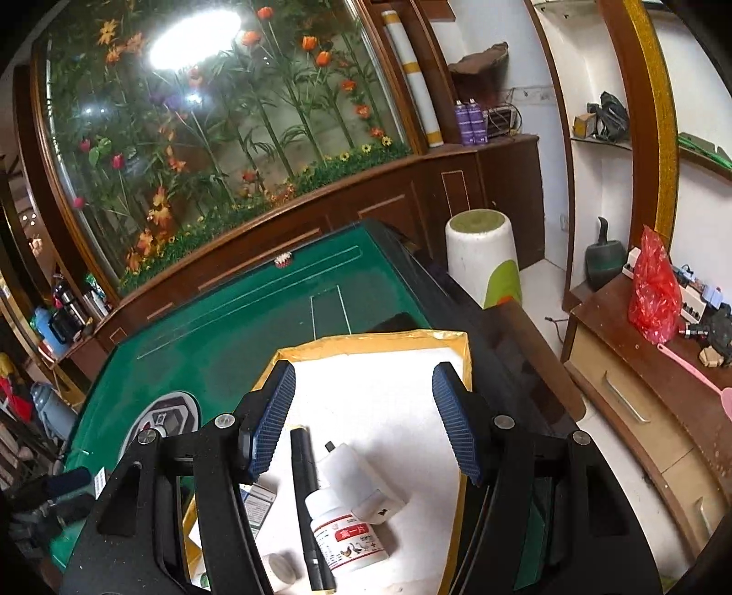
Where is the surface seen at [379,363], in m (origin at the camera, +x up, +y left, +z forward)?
(-0.054, -0.014, 0.237)

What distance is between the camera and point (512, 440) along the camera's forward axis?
6.4 cm

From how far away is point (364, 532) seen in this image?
0.413ft

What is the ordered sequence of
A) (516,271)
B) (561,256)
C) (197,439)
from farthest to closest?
(561,256)
(516,271)
(197,439)

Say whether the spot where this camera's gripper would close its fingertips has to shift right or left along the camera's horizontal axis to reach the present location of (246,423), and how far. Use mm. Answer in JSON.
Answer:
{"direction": "left", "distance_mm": 36}

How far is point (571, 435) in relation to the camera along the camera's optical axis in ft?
0.200

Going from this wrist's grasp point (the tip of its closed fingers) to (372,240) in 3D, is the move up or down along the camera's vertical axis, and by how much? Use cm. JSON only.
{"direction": "up", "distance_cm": 14.8}

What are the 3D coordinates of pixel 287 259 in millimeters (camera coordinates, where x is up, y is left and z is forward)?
(85, 158, 576)

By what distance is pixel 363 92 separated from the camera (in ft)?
3.494

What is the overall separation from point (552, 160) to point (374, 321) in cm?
135.5

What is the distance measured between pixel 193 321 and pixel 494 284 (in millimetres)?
1027

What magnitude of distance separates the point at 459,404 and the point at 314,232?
1.264 metres

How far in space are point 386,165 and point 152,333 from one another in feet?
3.699

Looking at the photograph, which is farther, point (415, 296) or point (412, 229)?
point (412, 229)

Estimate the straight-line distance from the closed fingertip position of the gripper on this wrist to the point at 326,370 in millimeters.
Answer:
133

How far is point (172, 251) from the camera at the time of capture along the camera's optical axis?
118.6 cm

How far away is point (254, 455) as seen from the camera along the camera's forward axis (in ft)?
0.219

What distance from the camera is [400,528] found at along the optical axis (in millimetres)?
136

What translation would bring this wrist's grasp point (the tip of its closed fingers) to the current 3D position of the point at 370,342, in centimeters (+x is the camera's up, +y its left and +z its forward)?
(0.2, -0.5, 10.4)

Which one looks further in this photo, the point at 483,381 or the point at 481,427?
the point at 483,381

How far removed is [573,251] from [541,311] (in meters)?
0.368

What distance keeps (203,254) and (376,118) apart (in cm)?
104.0

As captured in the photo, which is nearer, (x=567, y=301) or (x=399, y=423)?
(x=399, y=423)

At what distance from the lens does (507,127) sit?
1085 mm

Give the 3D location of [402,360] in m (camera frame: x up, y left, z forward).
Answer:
(-0.051, -0.033, 0.230)

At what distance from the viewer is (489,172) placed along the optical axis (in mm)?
1110

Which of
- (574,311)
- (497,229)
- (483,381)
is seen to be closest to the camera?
(483,381)
